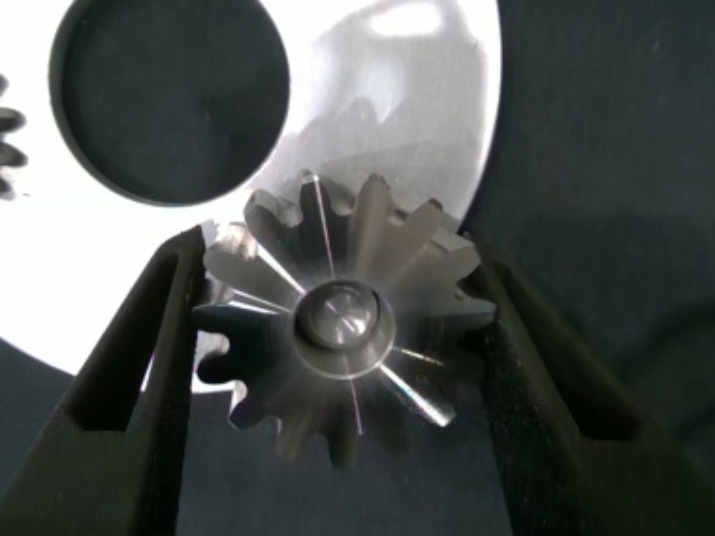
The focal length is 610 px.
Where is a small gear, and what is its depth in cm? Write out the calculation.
Location: (339, 307)
Opposite edges: (283, 453), (388, 187)
Size in pixels = sqrt((388 - 283)^2 + (453 - 187)^2) = 286 px
Actual size ≈ 4.7 cm
Distance from the camera = focal length * actual size / size in pixels = 610 * 4.7 / 286 = 10.0 cm
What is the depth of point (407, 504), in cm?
15.8
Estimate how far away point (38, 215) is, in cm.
13.2
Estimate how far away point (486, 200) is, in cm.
14.0
